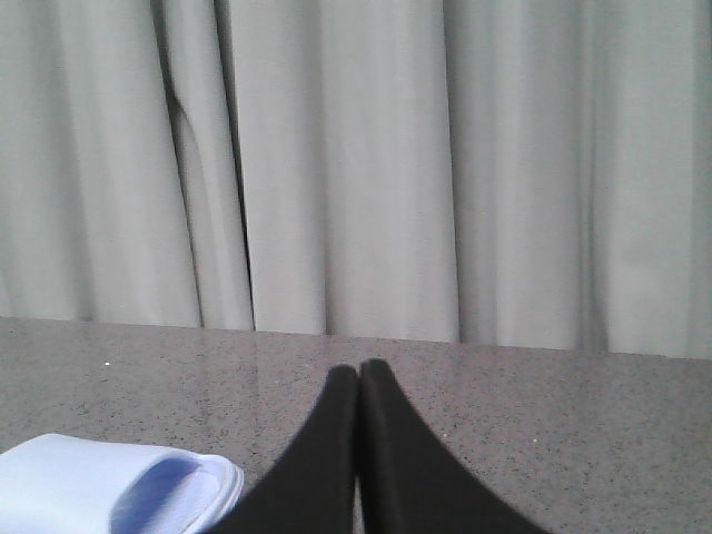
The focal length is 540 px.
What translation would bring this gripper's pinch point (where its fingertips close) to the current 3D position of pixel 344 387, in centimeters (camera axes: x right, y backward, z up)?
(-0.4, 1.7, 0.7)

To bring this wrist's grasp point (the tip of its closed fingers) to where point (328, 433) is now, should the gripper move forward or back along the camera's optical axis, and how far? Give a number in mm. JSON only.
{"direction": "back", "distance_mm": 33}

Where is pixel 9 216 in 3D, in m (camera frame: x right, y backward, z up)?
(-0.477, -0.748, 0.053)

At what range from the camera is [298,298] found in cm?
69.0

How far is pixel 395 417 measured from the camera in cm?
8.8

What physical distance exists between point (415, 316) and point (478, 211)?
0.147 metres

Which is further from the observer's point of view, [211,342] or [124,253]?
[124,253]

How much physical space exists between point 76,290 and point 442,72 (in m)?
0.569

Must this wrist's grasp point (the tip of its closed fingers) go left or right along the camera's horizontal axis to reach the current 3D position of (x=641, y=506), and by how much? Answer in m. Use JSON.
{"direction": "right", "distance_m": 0.191}

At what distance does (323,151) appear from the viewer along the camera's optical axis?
0.662m

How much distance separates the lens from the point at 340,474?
74 millimetres

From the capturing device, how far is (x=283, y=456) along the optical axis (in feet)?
0.261

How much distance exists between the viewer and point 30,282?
76.9cm

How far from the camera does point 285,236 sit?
2.206ft

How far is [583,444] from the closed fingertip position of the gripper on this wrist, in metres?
0.396

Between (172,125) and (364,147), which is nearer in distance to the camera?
(364,147)

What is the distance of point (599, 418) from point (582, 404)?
0.085 feet

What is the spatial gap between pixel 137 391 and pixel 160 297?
19.4 cm

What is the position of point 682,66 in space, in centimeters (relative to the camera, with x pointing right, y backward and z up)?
(31.9, -54.3, 18.7)

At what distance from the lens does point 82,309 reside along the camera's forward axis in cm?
77.3

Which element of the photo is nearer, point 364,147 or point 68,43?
point 364,147

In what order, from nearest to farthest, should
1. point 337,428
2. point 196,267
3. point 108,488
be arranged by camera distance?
point 337,428 → point 108,488 → point 196,267

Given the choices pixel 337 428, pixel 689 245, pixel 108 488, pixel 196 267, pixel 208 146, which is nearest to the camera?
pixel 337 428

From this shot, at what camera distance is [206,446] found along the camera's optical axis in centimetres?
45.7

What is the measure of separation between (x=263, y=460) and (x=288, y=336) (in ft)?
0.862

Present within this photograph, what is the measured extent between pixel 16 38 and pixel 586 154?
70.3 centimetres

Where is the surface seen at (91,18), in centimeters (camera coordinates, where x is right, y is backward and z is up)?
(-32.7, -66.9, 28.9)
